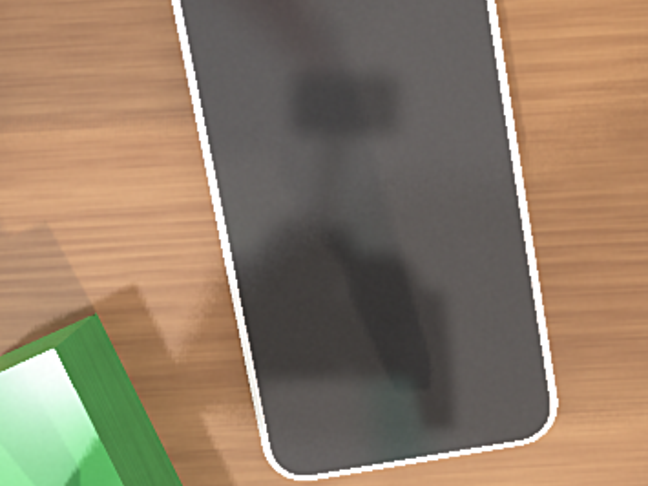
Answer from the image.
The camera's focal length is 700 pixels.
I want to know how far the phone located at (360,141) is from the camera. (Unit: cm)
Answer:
About 15.2 cm from the camera.
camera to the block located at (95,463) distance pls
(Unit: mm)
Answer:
151 mm from the camera.
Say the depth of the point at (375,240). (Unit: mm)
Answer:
Maybe 156 mm.
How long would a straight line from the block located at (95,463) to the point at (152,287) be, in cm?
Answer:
Around 4.0 cm.
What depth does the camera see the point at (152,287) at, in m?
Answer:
Approximately 0.169 m.
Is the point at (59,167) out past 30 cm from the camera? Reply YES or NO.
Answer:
NO.
